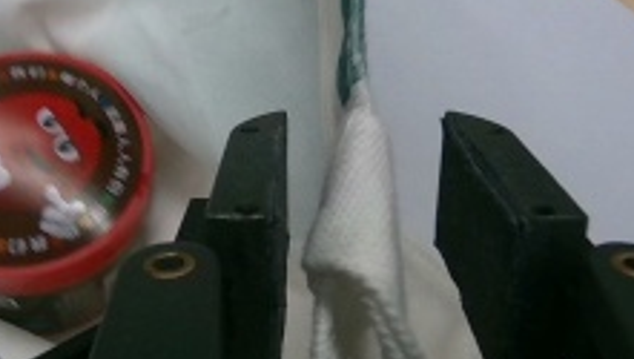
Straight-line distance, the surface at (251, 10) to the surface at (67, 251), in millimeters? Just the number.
76
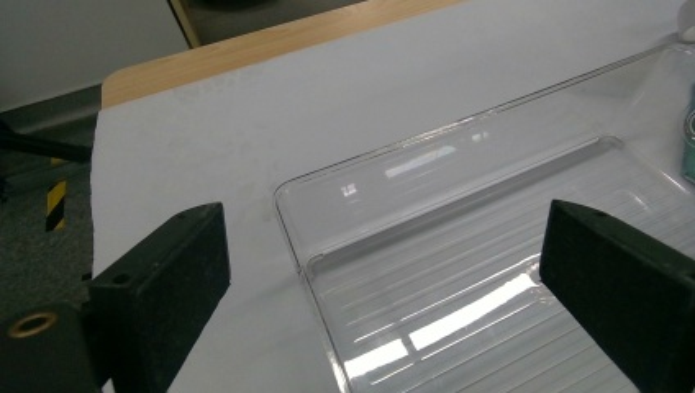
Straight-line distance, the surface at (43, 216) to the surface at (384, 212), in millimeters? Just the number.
1184
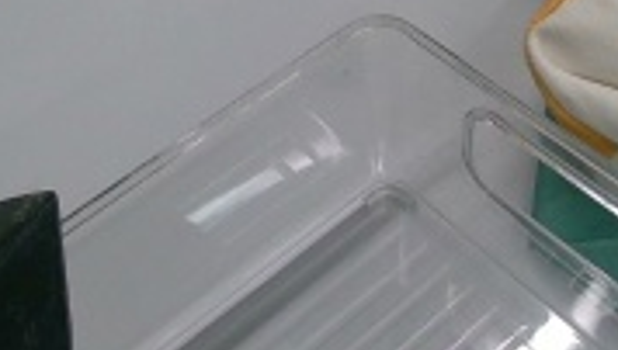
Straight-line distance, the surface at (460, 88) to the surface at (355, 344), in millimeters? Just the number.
85
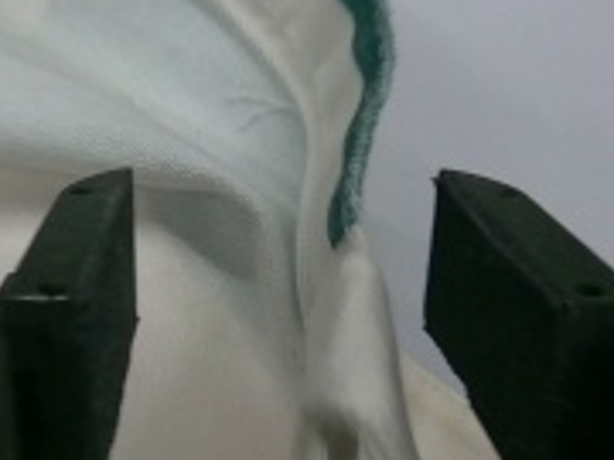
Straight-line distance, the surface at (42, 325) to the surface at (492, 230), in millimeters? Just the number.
52
